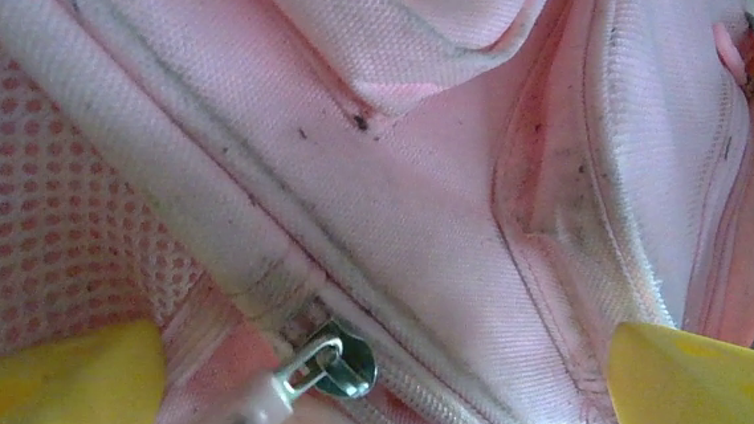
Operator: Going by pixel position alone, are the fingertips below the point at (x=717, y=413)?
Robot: No
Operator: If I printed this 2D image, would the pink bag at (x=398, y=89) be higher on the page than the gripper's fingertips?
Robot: Yes
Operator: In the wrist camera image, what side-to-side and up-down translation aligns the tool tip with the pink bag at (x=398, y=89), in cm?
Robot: Right: 0 cm, up: 4 cm
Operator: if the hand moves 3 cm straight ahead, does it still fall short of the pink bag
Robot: No
